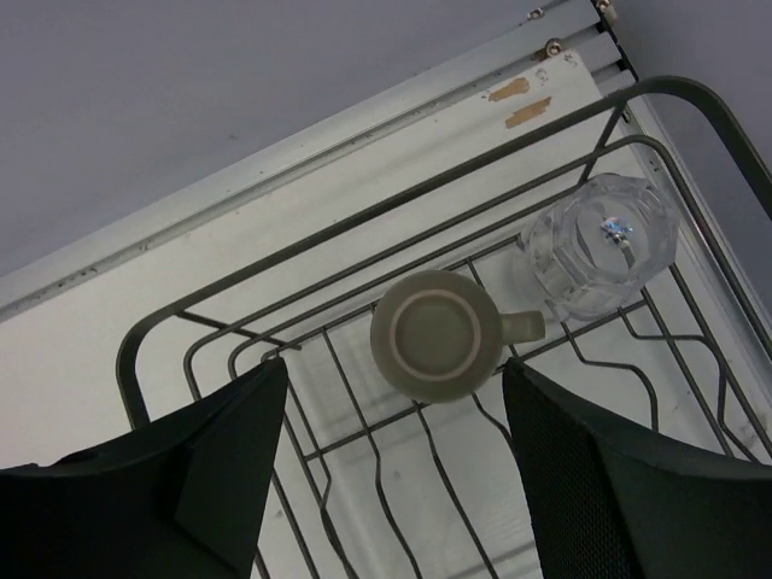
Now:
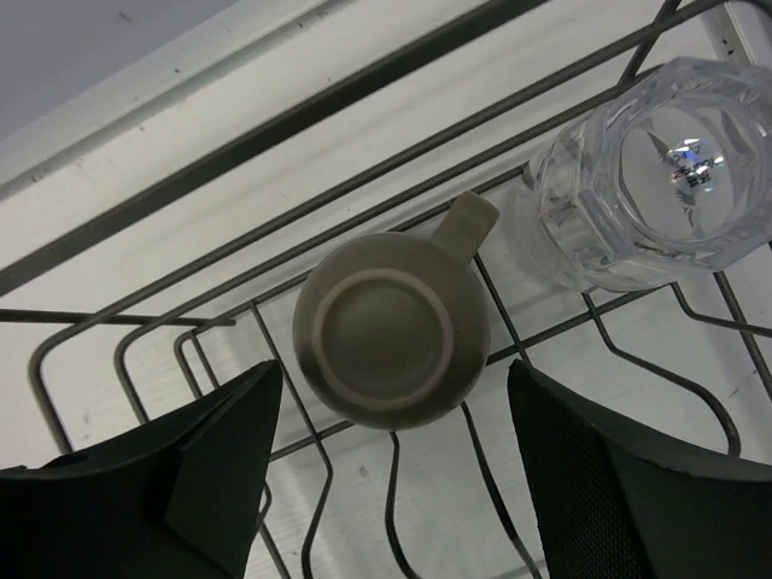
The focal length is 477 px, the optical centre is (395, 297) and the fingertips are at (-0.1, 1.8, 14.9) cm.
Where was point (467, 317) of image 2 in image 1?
[489, 323]
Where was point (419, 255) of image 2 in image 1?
[458, 282]
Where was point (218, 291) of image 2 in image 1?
[292, 322]
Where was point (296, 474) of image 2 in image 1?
[343, 469]
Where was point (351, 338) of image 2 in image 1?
[414, 335]
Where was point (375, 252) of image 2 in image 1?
[430, 280]
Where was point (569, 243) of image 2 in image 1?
[551, 284]
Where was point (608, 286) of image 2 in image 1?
[578, 313]
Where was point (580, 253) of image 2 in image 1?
[558, 289]
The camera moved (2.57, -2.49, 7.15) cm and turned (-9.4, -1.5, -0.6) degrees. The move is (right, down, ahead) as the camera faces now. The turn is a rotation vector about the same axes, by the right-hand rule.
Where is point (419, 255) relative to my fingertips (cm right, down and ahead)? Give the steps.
Same point in image 1: (458, 282)
Lens distortion: small
With the camera's turn undone = (458, 282) rotated by (9.4, 1.5, 0.6) degrees = (473, 203)
Disparity in x = 473 - 419 = 54 px
Pixels from centre = 473 - 395 = 78 px
Depth = (focal length * move right - pixels from centre * move ahead) / disparity = (477 * 2.57 - 78 * 7.15) / 54 = (1225.89 - 557.7) / 54 = 668.19 / 54 = 12.4 cm
Right of the camera = (x - centre x) * depth / focal length = (419 - 395) * 12.4 / 477 = 0.6 cm
Down from the camera = (y - centre y) * depth / focal length = (255 - 297) * 12.4 / 477 = -1.1 cm
From the fingertips = (right, down, depth) - fingertips = (0.6, -1.1, 12.4) - (-0.1, 1.8, 14.9) = (0.7, -2.9, -2.5) cm
Between the fingers? no
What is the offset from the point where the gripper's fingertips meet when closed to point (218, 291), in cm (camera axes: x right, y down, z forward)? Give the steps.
Same point in image 1: (292, 322)
Lens distortion: small
With the camera's turn undone = (292, 322) rotated by (9.4, 1.5, 0.6) degrees = (305, 243)
Disparity in x = 305 - 218 = 87 px
Pixels from centre = 305 - 395 = -90 px
Depth = (focal length * move right - pixels from centre * move ahead) / disparity = (477 * 2.57 - (-90) * 7.15) / 87 = (1225.89 - (-643.5)) / 87 = 1869.39 / 87 = 21.5 cm
Right of the camera = (x - centre x) * depth / focal length = (218 - 395) * 21.5 / 477 = -8.0 cm
Down from the camera = (y - centre y) * depth / focal length = (291 - 297) * 21.5 / 477 = -0.3 cm
From the fingertips = (right, down, depth) - fingertips = (-8.0, -0.3, 21.5) - (-0.1, 1.8, 14.9) = (-7.9, -2.1, 6.6) cm
Between the fingers? no
